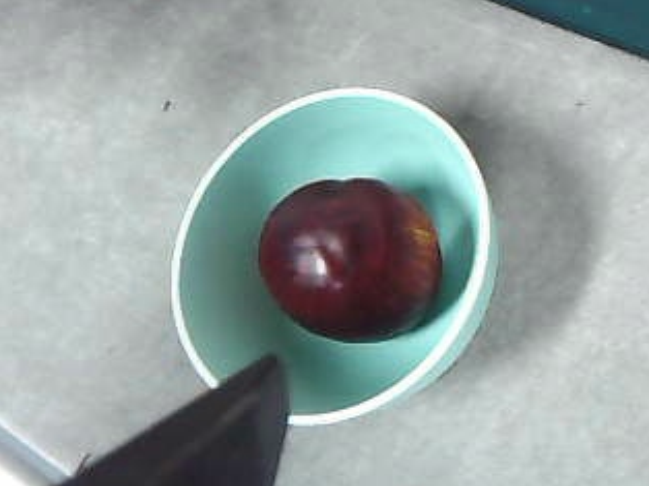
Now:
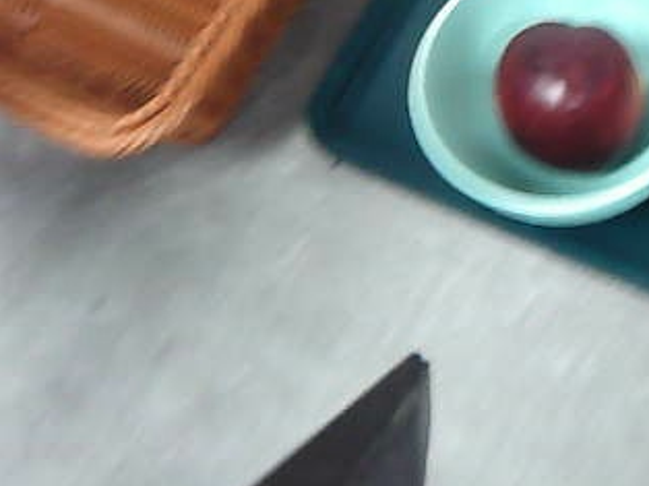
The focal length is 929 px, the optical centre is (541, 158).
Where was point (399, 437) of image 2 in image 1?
on the gripper
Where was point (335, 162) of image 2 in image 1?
out of view
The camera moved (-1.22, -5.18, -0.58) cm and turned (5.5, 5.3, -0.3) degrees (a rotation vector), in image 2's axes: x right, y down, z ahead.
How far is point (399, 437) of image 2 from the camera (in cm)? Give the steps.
Same point in image 1: it moves with the camera, so can't triangulate
Depth ≈ 10.2 cm
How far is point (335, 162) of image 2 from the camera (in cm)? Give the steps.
Same point in image 1: out of view, so can't triangulate
Depth ≈ 43.2 cm
